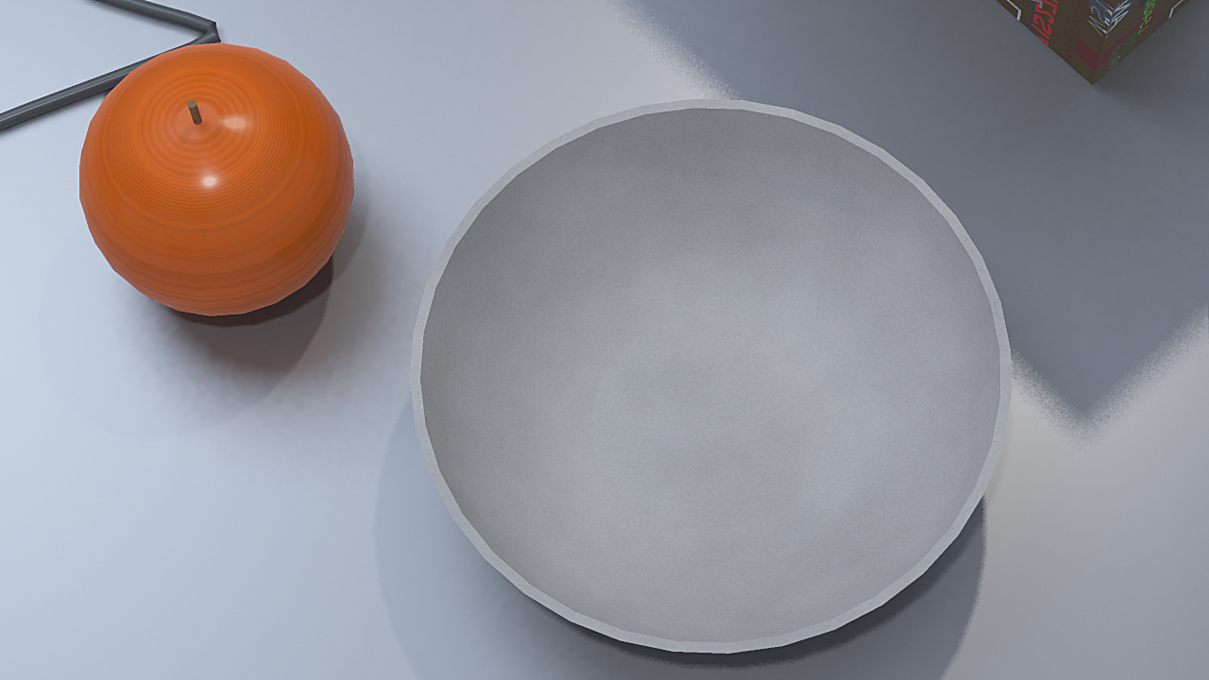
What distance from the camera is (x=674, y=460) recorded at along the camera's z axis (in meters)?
0.839

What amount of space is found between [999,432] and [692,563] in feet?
0.322

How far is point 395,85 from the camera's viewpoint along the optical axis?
89.5 centimetres

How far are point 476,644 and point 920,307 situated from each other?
163mm

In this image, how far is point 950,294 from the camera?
0.826m

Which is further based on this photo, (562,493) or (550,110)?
(550,110)

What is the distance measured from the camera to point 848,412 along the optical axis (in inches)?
33.18

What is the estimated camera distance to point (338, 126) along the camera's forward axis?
836 mm

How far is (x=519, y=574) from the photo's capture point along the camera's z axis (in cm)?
78.0

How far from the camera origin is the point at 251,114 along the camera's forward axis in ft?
2.660

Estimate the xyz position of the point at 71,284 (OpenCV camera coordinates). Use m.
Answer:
(-0.163, -0.017, 0.871)

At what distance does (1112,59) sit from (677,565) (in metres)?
0.213

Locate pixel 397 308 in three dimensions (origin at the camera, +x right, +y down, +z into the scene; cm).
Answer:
(-6.3, -1.0, 86.5)

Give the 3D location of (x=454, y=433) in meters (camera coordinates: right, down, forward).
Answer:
(-0.043, 0.027, 0.815)

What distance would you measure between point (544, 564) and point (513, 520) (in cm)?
1.7

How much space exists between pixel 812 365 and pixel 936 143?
0.086 meters

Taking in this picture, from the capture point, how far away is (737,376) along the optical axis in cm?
84.9

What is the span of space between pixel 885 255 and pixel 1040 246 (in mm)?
56

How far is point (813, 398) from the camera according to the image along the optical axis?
84.5 cm
